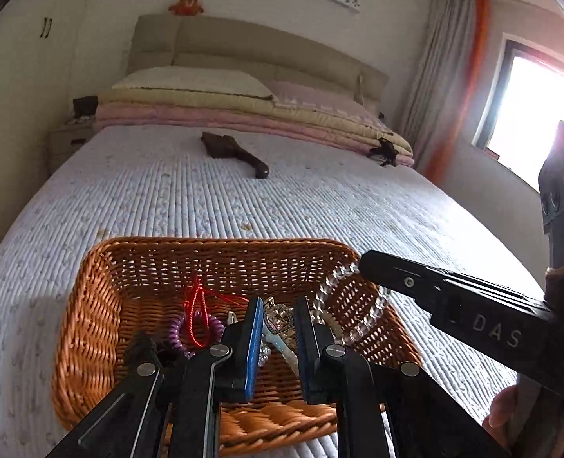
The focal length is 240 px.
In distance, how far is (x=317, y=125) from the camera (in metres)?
1.079

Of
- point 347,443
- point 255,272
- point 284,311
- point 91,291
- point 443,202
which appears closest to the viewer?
point 347,443

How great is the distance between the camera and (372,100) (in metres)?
1.674

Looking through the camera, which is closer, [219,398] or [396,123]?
[219,398]

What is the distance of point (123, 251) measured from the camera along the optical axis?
0.653 feet

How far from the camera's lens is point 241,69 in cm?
126.0

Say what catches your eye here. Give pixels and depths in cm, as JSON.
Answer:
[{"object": "silver charm", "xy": [280, 317], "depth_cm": 22.0}, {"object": "wicker basket", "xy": [88, 325], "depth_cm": 13.5}, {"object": "bed", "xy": [285, 207], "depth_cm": 46.4}]

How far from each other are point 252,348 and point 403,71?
98.67 inches

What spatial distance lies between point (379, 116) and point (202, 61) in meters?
1.586

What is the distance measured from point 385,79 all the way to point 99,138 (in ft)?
6.599

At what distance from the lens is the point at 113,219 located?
30.5 centimetres

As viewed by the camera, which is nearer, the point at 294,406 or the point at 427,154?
the point at 294,406

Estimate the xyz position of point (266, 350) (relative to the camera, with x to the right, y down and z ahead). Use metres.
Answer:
(-0.013, 0.105, 0.189)

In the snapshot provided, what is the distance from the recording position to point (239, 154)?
63.3 cm

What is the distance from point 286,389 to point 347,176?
2.295 feet

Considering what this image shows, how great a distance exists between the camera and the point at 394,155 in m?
1.146

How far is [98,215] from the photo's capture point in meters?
0.302

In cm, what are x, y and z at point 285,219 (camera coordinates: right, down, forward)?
(0.7, -1.8, 42.8)
